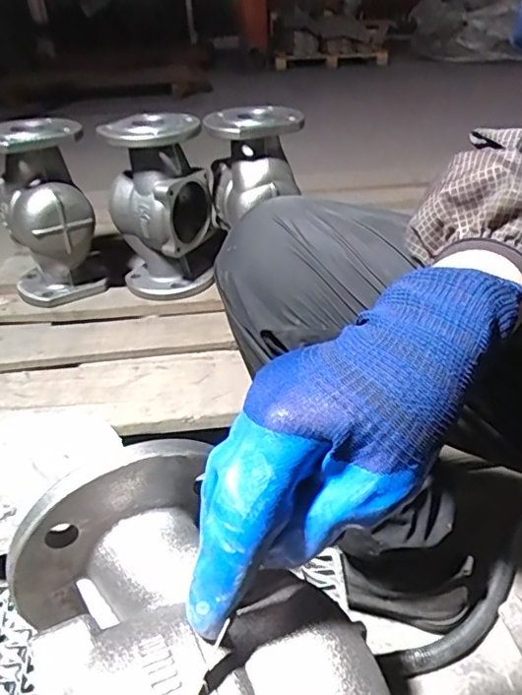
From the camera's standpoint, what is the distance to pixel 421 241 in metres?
0.302

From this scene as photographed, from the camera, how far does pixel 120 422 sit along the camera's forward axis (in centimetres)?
69.6

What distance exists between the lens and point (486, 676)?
1.808ft

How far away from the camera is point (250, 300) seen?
427mm

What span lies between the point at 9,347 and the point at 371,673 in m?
0.744

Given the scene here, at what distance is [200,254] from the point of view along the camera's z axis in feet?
3.199

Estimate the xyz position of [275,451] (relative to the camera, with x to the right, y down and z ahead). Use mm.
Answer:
(5, 39, 206)

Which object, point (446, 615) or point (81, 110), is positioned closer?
point (446, 615)

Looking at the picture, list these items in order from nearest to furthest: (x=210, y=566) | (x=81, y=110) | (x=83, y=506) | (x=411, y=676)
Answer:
(x=210, y=566) < (x=83, y=506) < (x=411, y=676) < (x=81, y=110)

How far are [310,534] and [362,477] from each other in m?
0.034

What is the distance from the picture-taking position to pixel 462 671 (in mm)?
554

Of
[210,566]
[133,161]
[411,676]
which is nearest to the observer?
[210,566]

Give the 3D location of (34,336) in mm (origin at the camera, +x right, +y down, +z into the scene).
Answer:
(-360, -18, 876)

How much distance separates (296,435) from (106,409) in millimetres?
552

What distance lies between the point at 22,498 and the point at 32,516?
158 millimetres

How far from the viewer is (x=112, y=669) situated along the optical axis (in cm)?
23.0

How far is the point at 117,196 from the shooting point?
2.964ft

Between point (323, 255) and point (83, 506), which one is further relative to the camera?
point (323, 255)

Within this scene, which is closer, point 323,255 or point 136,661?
point 136,661

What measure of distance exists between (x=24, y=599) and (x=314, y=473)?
21.6cm

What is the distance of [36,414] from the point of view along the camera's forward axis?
695 mm

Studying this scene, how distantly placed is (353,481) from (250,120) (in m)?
0.743

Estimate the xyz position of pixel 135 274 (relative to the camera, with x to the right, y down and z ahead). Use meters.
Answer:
(-0.228, -0.133, 0.998)
